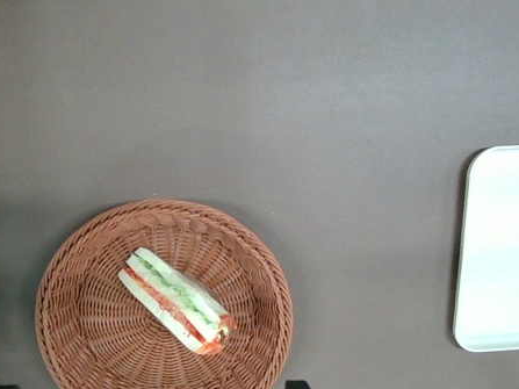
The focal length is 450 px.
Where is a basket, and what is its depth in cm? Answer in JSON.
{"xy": [112, 359], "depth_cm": 56.5}
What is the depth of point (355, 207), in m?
0.546
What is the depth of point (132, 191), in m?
0.531
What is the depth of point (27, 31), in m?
0.488
